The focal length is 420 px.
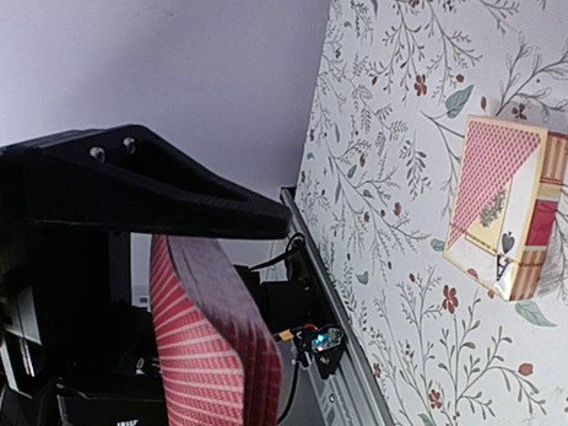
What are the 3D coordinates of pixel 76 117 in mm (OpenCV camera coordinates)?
(-297, -143, 545)

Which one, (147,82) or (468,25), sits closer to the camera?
(468,25)

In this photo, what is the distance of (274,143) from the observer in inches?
25.48

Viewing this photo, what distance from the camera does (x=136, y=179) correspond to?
0.114 metres

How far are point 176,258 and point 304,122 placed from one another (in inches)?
21.94

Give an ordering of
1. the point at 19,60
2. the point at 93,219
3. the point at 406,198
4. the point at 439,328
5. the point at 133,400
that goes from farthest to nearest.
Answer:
the point at 19,60 → the point at 406,198 → the point at 439,328 → the point at 133,400 → the point at 93,219

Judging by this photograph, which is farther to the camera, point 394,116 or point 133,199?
point 394,116

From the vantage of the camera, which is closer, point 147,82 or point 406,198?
point 406,198

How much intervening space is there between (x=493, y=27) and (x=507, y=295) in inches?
6.35

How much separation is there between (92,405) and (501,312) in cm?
22.2

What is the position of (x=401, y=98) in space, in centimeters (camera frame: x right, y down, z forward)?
(10.0, -9.7, 33.8)

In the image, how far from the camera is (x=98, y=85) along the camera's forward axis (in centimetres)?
52.8

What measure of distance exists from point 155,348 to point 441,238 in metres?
0.210

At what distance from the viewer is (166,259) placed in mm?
110

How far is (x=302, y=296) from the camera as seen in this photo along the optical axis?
1.650 ft

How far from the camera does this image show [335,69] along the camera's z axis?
0.471m

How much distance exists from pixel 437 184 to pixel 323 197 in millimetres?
228

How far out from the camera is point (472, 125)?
226 mm

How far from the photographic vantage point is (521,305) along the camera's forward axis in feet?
0.682

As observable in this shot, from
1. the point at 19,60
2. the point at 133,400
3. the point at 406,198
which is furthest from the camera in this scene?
the point at 19,60

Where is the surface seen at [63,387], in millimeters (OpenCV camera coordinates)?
(-81, 64, 129)

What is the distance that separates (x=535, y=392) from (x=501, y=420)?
0.116ft

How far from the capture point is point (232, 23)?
53.0 cm
